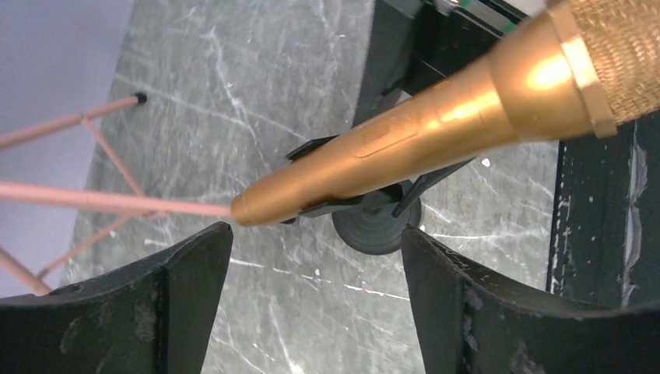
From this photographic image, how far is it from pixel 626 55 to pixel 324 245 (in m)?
0.37

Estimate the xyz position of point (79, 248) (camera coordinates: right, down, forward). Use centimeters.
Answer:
(-41.2, 9.8, 55.0)

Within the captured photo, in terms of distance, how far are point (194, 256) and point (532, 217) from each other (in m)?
0.37

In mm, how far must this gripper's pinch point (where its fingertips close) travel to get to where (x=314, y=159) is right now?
45

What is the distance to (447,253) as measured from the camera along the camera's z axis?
10.6cm

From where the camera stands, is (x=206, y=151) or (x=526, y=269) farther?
(x=206, y=151)

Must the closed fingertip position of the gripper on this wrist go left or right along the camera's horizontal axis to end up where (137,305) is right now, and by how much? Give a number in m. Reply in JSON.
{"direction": "left", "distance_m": 0.038}

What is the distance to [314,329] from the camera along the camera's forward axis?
1.375 feet

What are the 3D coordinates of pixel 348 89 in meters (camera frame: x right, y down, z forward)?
(0.026, -0.136, 0.461)

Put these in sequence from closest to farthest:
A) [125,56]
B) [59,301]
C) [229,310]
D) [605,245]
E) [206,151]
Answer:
[59,301] → [605,245] → [229,310] → [206,151] → [125,56]

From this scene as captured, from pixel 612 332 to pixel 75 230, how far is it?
0.71m

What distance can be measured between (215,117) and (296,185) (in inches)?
15.20

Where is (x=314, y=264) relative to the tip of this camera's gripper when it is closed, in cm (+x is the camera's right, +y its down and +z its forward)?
(-1.2, 7.9, 28.4)

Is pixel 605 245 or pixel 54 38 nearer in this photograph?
pixel 605 245

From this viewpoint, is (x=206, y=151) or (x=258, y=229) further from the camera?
(x=206, y=151)

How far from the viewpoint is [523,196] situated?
37.4cm

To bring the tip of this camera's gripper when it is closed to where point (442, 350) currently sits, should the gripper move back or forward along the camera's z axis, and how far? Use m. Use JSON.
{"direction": "back", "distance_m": 0.055}

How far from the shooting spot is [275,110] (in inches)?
19.32

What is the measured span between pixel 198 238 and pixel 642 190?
0.43 meters

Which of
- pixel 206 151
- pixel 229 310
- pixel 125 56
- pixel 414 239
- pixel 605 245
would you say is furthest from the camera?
pixel 125 56

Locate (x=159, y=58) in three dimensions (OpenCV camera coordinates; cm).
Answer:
(-29.5, -22.6, 57.9)

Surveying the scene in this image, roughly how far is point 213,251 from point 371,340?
32.6cm

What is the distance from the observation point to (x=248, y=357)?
1.439 ft

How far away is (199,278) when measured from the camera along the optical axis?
0.369 feet

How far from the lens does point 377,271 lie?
0.41 metres

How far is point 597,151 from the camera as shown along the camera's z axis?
0.36 meters

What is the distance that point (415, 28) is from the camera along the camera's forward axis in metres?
0.16
